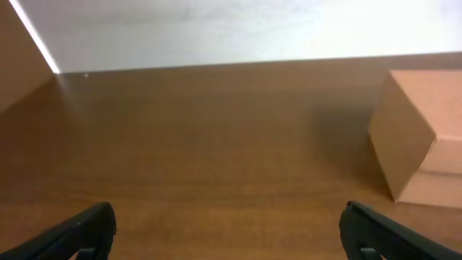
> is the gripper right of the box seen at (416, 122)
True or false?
false
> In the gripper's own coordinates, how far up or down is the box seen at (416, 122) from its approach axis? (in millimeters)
down: 23 millimeters
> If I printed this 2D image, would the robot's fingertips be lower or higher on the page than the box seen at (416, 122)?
lower
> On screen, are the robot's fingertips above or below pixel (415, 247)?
above
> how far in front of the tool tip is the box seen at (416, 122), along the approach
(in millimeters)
143 millimeters
